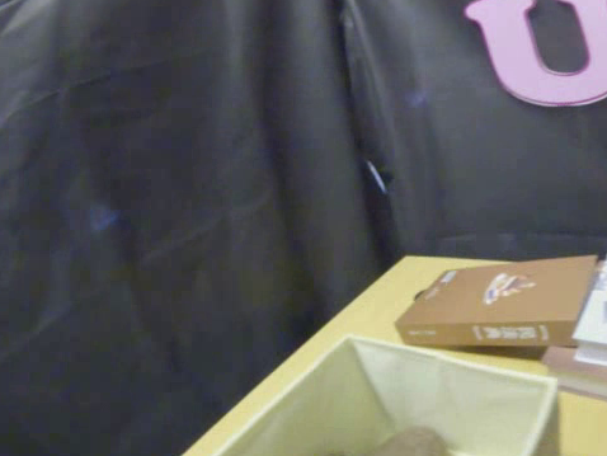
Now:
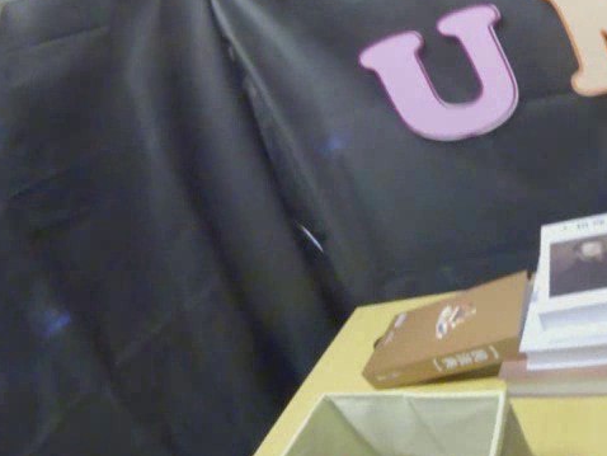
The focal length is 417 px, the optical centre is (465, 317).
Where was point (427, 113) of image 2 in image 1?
[525, 74]
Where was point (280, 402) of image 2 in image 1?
[300, 335]
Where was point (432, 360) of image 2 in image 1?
[474, 326]
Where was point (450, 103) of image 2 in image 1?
[551, 69]
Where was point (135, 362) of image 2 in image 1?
[157, 270]
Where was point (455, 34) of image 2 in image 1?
[571, 2]
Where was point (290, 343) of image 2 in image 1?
[328, 277]
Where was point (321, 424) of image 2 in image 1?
[335, 369]
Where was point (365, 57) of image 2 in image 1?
[471, 9]
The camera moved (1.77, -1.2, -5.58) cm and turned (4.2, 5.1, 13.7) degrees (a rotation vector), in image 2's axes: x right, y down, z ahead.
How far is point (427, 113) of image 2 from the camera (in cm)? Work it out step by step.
Match in image 1: (525, 74)
Lens distortion: too large to triangulate
Depth ≈ 79.2 cm
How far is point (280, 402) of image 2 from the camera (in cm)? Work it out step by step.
Match in image 1: (300, 335)
Lens distortion: too large to triangulate
Depth ≈ 88.5 cm
